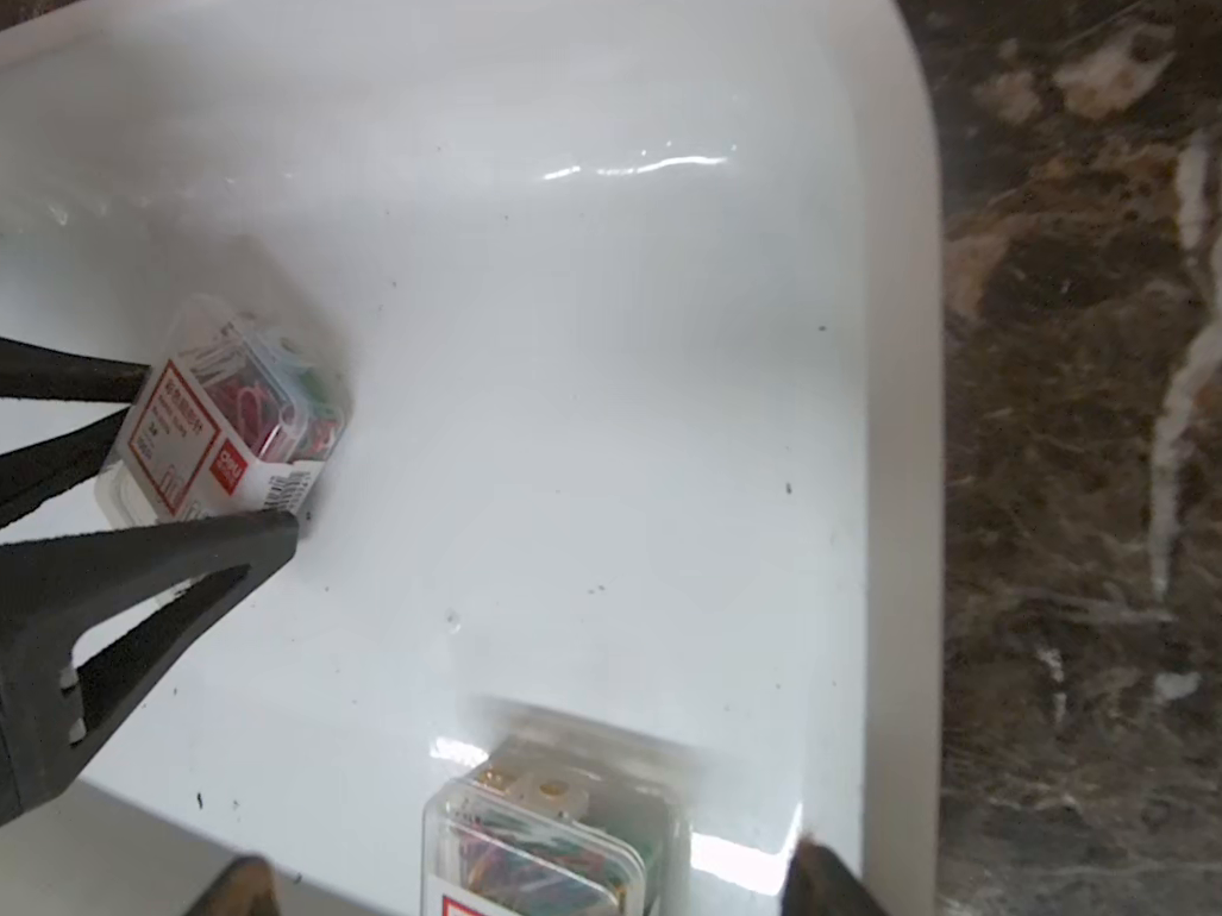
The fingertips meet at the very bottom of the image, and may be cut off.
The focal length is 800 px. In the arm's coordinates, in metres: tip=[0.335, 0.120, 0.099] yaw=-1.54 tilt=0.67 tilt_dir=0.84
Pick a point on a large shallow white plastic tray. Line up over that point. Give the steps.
Large shallow white plastic tray: at (527, 121)
Where the gripper would land: (733, 697)
Offset right in the image ≈ -0.043 m
Offset up in the image ≈ 0.116 m
Image right, in the arm's axes = (cos(yaw), sin(yaw)) = (cos(-1.54), sin(-1.54)) = (0.031, -1.000)
Image up, in the arm's axes = (-sin(yaw), cos(yaw)) = (1.000, 0.031)
Move = offset right × image right + offset up × image up = -0.043 × (0.031, -1.000) + 0.116 × (1.000, 0.031) = (0.115, 0.047) m
New position = tip + move = (0.335, 0.120) + (0.115, 0.047) = (0.450, 0.167) m
Length of the move = √(0.115² + 0.047²) = 0.124 m
Already lined up (within 0.02 m)? 0.124 ≥ 0.02, so no
